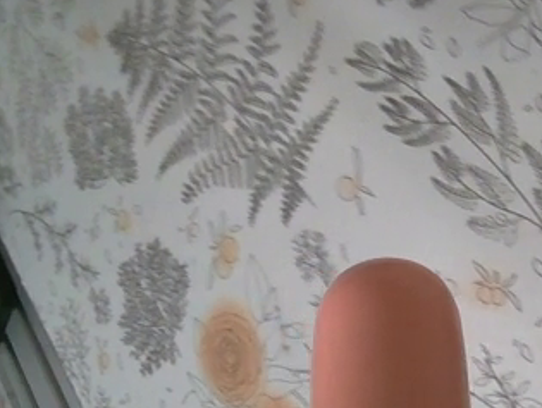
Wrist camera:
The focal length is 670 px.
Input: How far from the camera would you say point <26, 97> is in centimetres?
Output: 41.8 centimeters
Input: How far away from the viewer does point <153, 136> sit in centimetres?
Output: 31.7 centimeters
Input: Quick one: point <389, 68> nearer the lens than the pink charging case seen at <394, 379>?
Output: no
